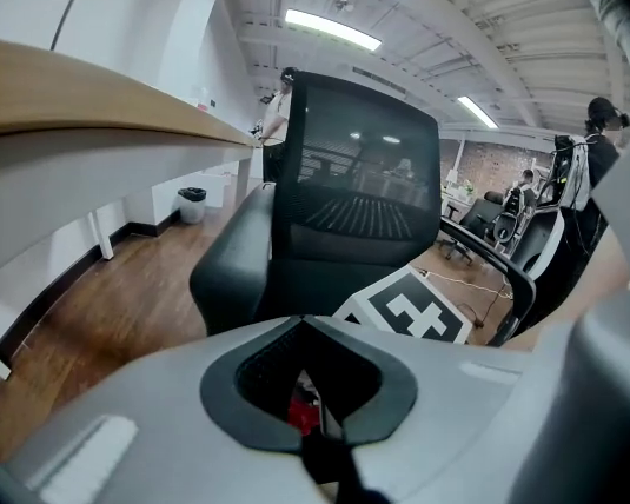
Q1. Report the depth value at the small bin near (192, 203). Give it in millimetres. Roughly is fine. Write numbers in words.
A1. one thousand three hundred seventeen millimetres

Q2. Between the spot at (417, 263) and the spot at (376, 323), which is nearer the lens?
A2. the spot at (376, 323)

Q3. The spot at (350, 310) and the spot at (227, 203): which of them is farther from the lens?
A3. the spot at (227, 203)

